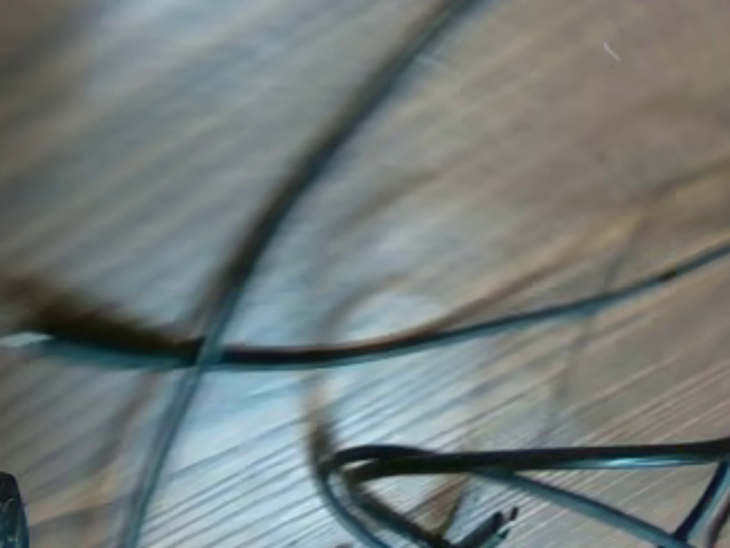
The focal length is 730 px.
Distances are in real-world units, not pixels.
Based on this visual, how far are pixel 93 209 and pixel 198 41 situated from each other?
0.04 meters

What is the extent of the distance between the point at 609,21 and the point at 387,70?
0.07 metres

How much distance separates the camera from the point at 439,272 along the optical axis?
211 millimetres

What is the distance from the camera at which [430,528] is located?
257 millimetres

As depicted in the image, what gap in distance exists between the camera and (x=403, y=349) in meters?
0.22

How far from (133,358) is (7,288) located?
34 millimetres

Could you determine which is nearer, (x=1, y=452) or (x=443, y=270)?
(x=1, y=452)

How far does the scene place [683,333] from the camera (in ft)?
0.87

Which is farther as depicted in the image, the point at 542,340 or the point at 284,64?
the point at 542,340

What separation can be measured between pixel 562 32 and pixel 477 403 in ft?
0.39

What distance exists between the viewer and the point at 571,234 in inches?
8.81

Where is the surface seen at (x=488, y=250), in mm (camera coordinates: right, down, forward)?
(37, -7, 214)

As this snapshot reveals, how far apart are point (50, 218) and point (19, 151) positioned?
16 mm

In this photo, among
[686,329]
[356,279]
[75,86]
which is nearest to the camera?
[75,86]

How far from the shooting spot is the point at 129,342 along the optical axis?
184 millimetres

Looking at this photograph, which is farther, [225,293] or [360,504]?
[360,504]

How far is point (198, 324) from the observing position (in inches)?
7.45

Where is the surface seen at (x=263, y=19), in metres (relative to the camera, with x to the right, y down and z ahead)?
(-0.022, -0.057, 0.163)

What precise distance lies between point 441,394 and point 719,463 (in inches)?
6.22

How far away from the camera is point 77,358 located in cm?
18.1

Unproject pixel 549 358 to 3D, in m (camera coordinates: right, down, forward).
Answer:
(0.062, 0.028, 0.243)

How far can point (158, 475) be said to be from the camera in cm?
20.4

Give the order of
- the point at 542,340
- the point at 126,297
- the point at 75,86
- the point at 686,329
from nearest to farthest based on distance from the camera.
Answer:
1. the point at 75,86
2. the point at 126,297
3. the point at 542,340
4. the point at 686,329
